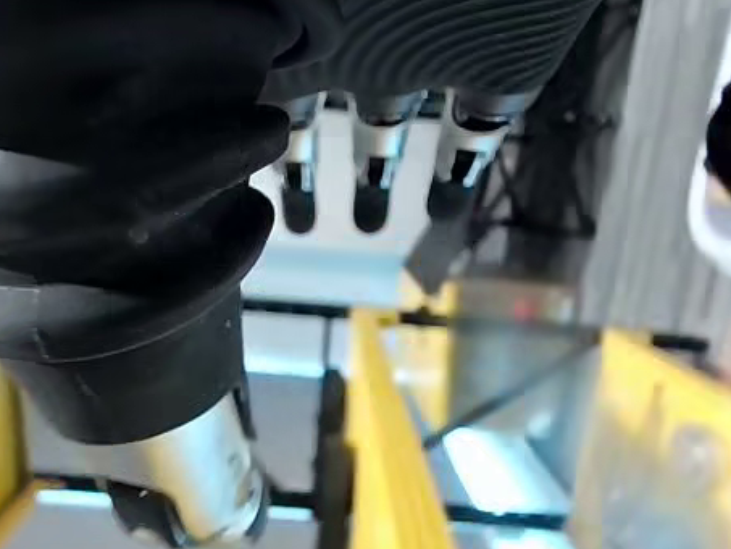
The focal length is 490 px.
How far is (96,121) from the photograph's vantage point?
50 mm

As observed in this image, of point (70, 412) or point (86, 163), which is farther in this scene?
point (70, 412)

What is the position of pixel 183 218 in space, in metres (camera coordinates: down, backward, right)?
(-0.009, -0.072, -0.028)

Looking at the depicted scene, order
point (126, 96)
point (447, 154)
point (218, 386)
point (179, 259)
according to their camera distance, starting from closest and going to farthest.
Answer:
point (126, 96) → point (179, 259) → point (218, 386) → point (447, 154)

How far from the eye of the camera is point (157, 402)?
0.092 meters

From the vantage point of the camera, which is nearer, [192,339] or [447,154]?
[192,339]

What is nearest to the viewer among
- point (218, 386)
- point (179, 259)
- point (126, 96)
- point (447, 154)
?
point (126, 96)

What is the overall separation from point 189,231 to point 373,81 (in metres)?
0.047

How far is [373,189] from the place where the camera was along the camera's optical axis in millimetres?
188

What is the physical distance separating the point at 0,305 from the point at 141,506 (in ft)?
0.255

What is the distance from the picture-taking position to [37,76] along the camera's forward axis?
44 millimetres

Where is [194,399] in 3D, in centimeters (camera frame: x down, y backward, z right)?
(2.6, -9.7, -3.6)

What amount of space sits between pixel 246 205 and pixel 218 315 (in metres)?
0.022

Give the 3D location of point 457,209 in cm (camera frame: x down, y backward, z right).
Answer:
(-2.5, -19.2, 3.4)

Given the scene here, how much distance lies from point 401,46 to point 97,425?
0.091 metres

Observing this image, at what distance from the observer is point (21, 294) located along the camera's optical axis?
66mm

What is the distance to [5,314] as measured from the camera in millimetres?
66

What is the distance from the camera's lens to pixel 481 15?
0.266 feet

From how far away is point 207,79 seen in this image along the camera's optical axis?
0.056m

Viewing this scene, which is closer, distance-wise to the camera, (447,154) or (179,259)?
(179,259)

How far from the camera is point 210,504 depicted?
0.125 metres

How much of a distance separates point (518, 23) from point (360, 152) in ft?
0.304
